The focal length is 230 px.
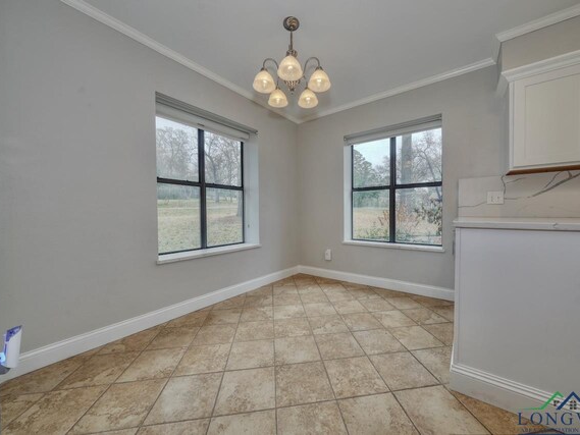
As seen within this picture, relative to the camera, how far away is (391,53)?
2.31m

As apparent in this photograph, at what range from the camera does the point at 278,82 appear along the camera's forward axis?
283cm

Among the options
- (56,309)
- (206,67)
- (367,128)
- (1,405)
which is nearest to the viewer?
(1,405)

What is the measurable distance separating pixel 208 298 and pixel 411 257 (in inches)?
98.7

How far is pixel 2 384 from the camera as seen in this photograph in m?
1.59

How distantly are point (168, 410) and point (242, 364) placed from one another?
1.59 feet

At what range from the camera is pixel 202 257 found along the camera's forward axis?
8.73 ft

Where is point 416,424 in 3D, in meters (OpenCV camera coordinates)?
(0.66, 1.06, 1.17)

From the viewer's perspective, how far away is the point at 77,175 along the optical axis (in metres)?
1.88

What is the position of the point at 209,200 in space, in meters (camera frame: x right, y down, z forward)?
(-0.98, -0.22, 3.00)

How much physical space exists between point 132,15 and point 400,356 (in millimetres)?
3415

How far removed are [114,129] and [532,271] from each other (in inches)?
120

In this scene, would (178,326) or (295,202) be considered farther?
(295,202)

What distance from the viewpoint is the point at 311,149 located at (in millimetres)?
3789

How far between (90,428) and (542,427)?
2.29 metres

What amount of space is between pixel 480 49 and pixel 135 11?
310 centimetres

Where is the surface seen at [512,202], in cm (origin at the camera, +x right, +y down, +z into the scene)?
(206, -14, 205)

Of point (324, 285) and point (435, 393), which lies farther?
point (324, 285)

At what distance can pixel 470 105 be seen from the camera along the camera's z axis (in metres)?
2.42

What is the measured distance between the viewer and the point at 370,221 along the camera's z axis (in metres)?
3.40

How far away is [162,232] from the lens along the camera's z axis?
2505 mm

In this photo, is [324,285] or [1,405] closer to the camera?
[1,405]

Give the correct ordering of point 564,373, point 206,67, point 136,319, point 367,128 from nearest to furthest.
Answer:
point 564,373 < point 136,319 < point 206,67 < point 367,128
